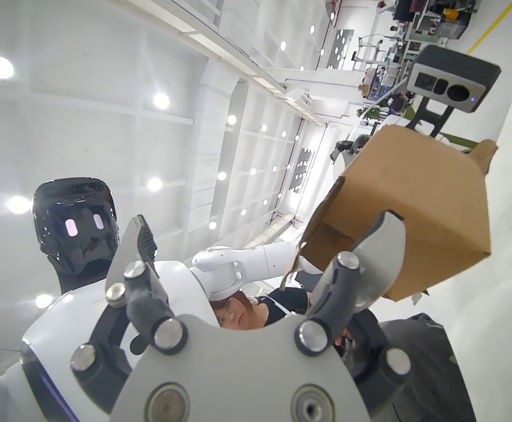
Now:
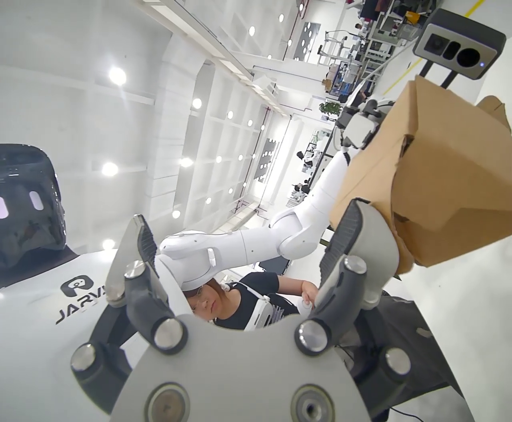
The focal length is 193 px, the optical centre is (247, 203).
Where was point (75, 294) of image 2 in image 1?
hidden
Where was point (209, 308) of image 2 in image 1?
[236, 321]
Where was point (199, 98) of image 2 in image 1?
[233, 115]
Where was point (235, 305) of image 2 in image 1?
[262, 319]
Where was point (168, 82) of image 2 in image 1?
[206, 103]
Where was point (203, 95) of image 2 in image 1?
[237, 111]
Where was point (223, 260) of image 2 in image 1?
[247, 273]
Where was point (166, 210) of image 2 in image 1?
[204, 221]
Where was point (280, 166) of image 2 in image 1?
[316, 176]
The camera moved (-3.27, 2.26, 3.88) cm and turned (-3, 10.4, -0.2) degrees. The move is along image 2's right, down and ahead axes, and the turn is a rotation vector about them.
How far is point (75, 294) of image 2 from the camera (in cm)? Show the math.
In image 1: hidden, so can't triangulate
Depth by eye ≈ 21.7 cm
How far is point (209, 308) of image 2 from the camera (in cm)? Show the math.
In image 1: (236, 321)
Lens distortion: small
With the camera's turn undone = (236, 321) rotated by (3, -10.4, 0.2) degrees = (201, 310)
Shift in x = 201 - 209 = -8 px, too small to triangulate
Depth by eye ≈ 70.3 cm
